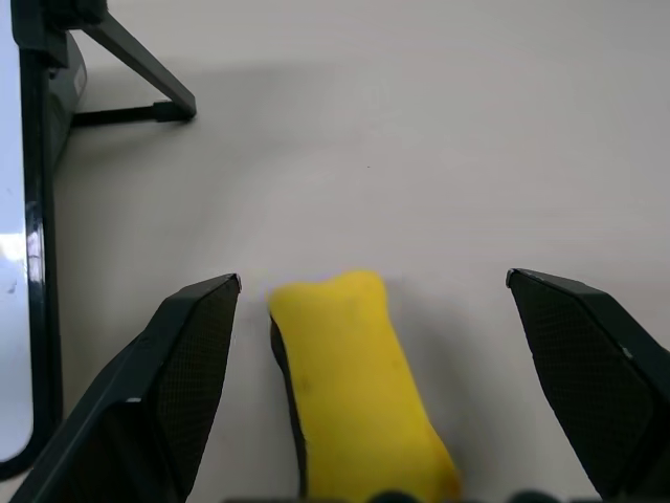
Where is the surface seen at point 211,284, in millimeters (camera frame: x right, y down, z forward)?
(-25, 7, 89)

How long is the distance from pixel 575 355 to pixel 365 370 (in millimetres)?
50

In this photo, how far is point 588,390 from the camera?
0.071 m

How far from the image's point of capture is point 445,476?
0.315 ft

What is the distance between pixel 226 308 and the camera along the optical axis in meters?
0.094

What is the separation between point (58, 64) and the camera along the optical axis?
0.115m

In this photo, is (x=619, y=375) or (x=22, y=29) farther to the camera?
(x=22, y=29)

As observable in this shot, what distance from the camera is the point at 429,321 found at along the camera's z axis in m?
0.129

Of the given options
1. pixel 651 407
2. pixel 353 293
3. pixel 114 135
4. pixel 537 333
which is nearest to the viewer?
pixel 651 407

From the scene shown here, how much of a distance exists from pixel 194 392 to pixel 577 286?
76mm

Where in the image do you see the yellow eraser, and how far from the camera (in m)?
(356, 387), 0.106 m

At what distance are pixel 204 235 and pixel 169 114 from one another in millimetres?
60

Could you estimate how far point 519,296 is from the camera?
0.099m

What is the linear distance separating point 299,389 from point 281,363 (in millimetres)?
19

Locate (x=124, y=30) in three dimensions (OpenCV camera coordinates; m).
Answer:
(-0.063, -0.068, 0.125)

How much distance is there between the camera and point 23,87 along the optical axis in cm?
11.0

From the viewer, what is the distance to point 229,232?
5.77 inches

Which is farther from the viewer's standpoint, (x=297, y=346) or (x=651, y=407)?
(x=297, y=346)
